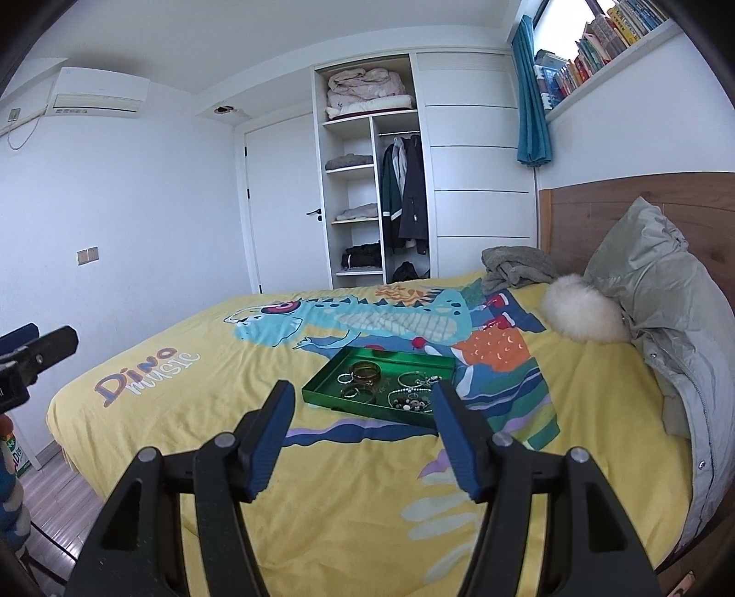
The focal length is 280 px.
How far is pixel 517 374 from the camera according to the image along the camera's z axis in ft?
1.74

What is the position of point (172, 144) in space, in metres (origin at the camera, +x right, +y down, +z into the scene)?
(-1.600, -1.381, 1.655)

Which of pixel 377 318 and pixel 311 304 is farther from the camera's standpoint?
pixel 311 304

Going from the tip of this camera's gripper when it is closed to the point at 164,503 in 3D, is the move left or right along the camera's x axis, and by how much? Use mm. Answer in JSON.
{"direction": "left", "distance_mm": 58}

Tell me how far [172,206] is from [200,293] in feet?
2.66

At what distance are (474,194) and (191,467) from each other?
1.87m

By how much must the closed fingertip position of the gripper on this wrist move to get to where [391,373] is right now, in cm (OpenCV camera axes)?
(6.6, 11.8, 54.3)

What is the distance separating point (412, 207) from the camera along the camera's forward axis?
5.729 ft

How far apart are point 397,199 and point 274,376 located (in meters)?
1.54

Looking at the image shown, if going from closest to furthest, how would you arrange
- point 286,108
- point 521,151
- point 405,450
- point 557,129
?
1. point 405,450
2. point 557,129
3. point 521,151
4. point 286,108

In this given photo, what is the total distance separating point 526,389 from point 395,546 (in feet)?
1.22

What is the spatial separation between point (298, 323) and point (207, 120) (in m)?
2.44

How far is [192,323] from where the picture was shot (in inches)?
46.21

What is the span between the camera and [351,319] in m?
1.04

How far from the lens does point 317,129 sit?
168.2 centimetres

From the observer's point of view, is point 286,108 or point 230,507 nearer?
point 230,507

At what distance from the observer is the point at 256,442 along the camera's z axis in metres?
0.08

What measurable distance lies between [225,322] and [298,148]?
1947 mm

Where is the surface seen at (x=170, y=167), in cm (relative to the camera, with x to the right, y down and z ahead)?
(-159.5, -117.1, 169.7)

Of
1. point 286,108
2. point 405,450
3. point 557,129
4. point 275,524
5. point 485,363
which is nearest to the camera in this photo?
point 275,524

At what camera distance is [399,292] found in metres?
1.32

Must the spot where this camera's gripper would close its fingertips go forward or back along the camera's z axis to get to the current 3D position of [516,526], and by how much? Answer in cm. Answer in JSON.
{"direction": "back", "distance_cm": 8.6}

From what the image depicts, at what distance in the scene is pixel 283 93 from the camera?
73.04 inches

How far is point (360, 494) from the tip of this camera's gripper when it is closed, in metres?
0.33

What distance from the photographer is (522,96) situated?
109.3cm

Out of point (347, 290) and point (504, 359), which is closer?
point (504, 359)

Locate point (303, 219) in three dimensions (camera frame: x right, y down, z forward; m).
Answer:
(-0.564, -0.844, 2.506)
